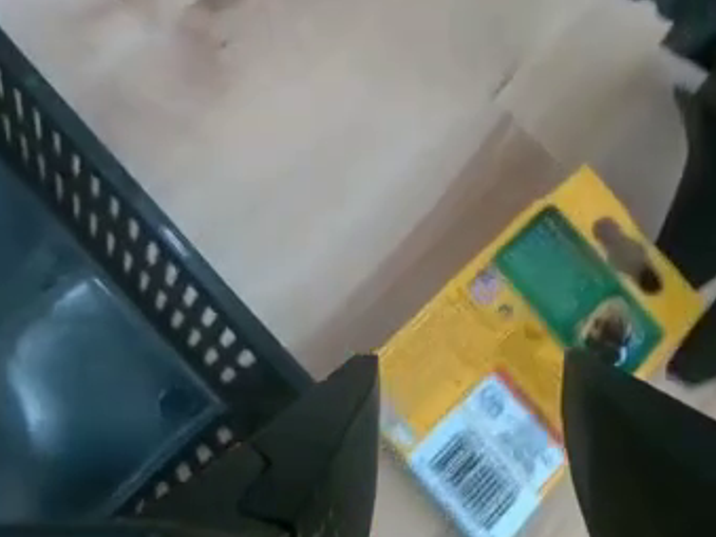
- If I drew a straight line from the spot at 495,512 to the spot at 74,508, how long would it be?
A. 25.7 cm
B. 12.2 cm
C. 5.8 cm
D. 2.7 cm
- B. 12.2 cm
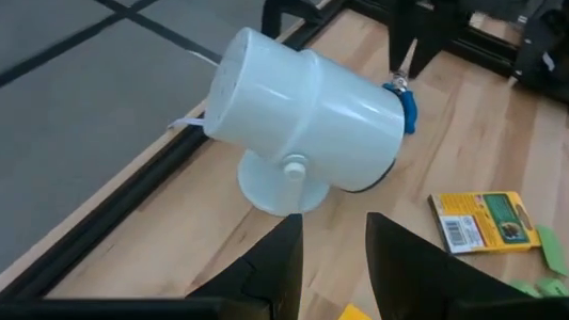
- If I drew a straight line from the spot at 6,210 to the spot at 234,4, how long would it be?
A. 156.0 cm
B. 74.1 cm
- A. 156.0 cm
